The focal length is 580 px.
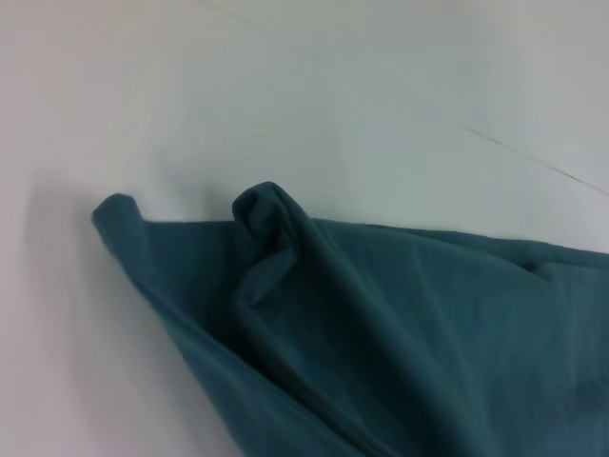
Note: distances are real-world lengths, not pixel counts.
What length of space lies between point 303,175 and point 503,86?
0.294 m

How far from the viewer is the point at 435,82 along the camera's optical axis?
1.495 ft

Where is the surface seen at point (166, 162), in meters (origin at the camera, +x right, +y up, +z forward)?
(-0.061, 0.033, 0.272)

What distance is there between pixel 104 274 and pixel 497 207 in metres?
0.301

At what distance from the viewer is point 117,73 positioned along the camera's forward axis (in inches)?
10.91

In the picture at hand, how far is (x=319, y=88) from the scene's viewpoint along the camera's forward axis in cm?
36.5

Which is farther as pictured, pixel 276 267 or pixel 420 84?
pixel 420 84

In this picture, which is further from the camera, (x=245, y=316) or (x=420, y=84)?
(x=420, y=84)

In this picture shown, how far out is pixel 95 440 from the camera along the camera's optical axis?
20.5 cm

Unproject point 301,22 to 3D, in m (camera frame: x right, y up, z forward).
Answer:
(0.002, 0.138, 0.384)

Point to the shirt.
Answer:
(400, 324)

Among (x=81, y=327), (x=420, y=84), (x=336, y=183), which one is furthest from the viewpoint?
(x=420, y=84)

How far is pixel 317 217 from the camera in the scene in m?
0.315

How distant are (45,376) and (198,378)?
57mm

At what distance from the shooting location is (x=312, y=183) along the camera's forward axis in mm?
324

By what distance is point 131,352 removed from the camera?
0.741ft

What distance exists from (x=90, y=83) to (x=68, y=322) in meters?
0.113

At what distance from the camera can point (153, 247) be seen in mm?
247
